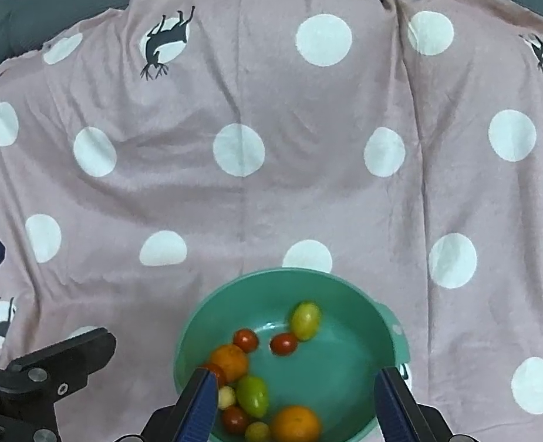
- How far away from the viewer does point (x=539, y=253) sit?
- ~14.0 in
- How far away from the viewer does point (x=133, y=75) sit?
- ~16.6 in
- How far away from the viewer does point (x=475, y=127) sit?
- ~16.0 in
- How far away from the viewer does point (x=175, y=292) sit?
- ~17.4 in
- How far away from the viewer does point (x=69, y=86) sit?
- ~16.8 in
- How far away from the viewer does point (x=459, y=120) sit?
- ~16.3 in
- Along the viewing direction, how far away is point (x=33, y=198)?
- ~18.2 in
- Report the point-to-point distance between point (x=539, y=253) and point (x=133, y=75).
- ~21.9 in
